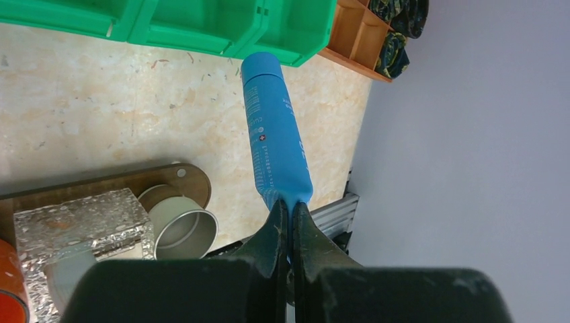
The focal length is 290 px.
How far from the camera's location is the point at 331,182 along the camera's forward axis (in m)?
0.710

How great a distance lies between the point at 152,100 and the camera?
0.350 m

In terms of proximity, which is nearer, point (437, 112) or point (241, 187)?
point (241, 187)

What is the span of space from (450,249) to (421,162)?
0.199 meters

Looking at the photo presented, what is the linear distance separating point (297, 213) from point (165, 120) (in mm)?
313

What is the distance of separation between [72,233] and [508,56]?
2.263ft

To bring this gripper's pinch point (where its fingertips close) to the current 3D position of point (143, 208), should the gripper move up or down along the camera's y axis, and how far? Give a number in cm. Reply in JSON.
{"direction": "down", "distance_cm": 3.4}

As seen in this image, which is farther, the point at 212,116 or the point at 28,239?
the point at 212,116

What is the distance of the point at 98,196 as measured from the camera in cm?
31.4

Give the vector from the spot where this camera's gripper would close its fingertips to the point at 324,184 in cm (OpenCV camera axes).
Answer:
(8.1, 3.4, 53.7)

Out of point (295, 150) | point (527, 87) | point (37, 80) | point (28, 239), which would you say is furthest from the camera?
point (527, 87)

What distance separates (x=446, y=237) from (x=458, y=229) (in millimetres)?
35

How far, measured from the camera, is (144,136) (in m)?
0.358

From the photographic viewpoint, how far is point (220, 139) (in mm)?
440

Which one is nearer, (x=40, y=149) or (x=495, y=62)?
(x=40, y=149)

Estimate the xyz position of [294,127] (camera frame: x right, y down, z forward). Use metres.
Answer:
(0.003, -0.021, 0.180)

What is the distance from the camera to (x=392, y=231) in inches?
28.85

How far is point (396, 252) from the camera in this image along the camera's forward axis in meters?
0.728

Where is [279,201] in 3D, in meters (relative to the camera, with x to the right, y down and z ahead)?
(-0.005, 0.017, 0.125)

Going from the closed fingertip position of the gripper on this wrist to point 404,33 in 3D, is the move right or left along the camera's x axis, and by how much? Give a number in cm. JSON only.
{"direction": "right", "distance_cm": 22.0}

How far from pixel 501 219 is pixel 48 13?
2.366 ft

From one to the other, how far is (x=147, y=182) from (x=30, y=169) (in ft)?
0.365

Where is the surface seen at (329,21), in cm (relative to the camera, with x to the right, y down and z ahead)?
(5.4, -18.8, 39.0)

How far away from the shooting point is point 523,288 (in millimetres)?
543

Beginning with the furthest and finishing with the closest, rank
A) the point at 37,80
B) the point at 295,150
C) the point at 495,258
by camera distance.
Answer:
the point at 495,258
the point at 37,80
the point at 295,150

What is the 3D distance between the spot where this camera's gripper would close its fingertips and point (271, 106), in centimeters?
6.2

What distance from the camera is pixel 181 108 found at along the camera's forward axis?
0.378m
